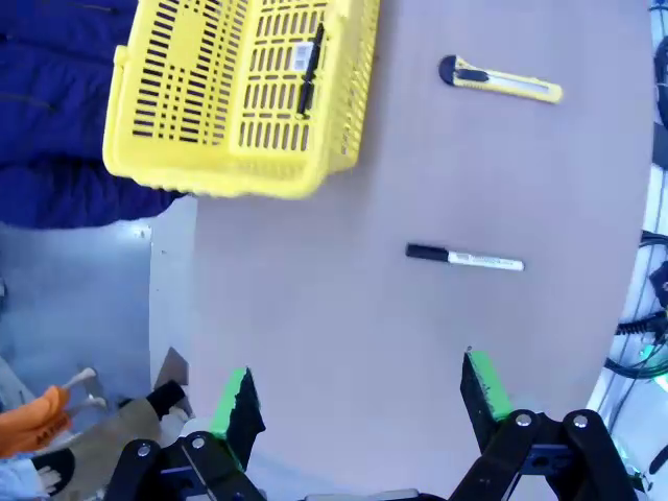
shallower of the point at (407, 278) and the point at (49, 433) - the point at (407, 278)
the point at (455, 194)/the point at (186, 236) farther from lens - the point at (186, 236)
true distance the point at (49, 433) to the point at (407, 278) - 2550 millimetres
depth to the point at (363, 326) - 471 millimetres
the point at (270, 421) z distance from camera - 547 millimetres
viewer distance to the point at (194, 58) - 405 millimetres
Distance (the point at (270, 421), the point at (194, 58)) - 528 millimetres
